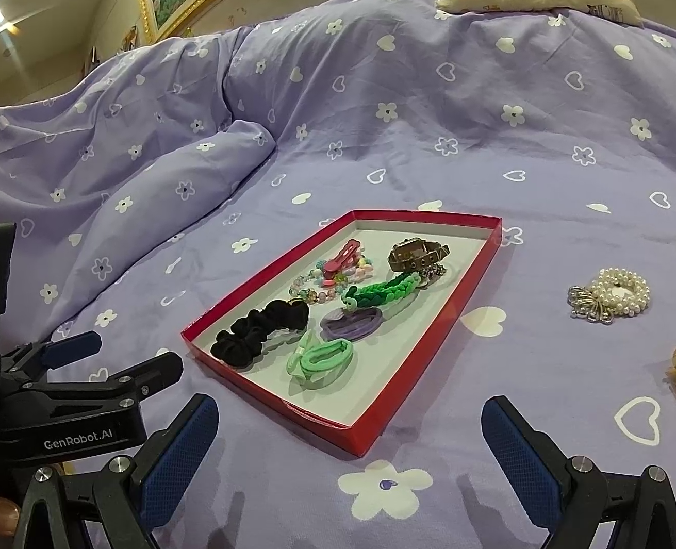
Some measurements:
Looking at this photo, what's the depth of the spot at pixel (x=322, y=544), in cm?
10.3 centimetres

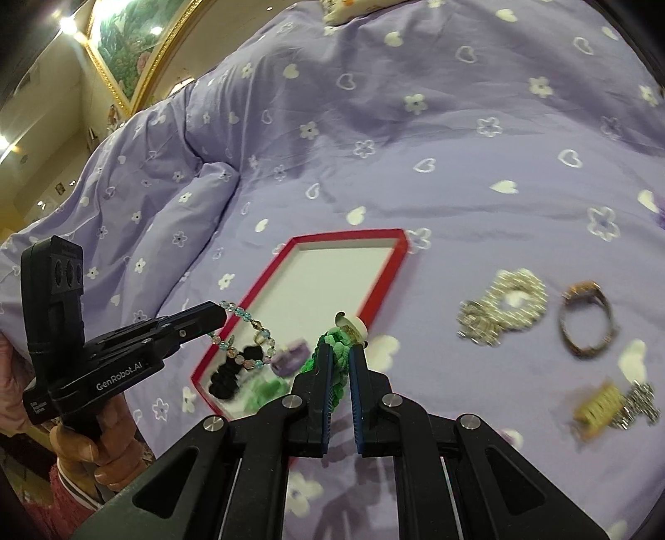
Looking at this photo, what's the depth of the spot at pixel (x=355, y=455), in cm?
16.9 centimetres

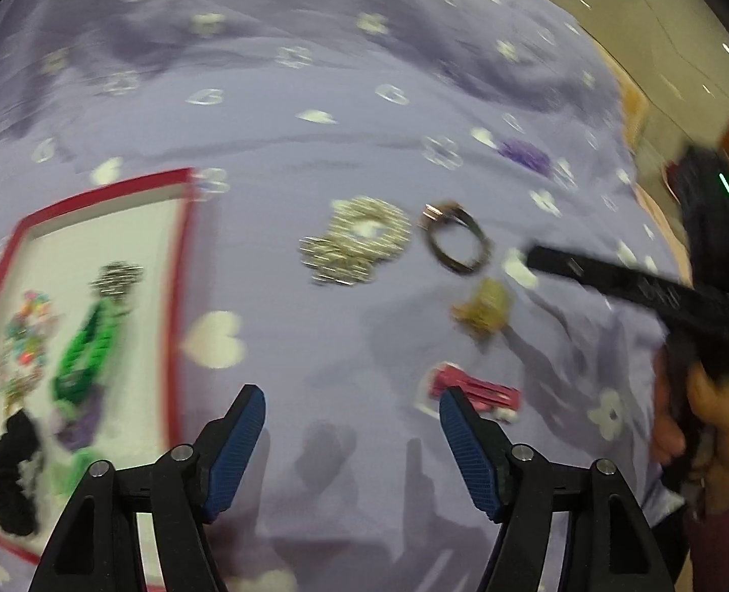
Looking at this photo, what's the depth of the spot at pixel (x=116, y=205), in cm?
20.6 centimetres

